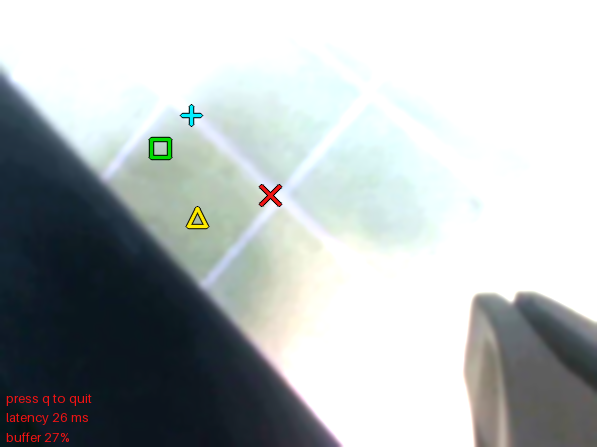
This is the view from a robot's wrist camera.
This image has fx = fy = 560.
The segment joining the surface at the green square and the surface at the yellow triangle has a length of 29 mm.
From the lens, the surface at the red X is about 178 mm away.
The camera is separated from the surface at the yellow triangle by 186 mm.
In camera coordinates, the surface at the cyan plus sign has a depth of 192 mm.
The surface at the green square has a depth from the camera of 195 mm.
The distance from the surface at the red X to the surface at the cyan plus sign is 41 mm.
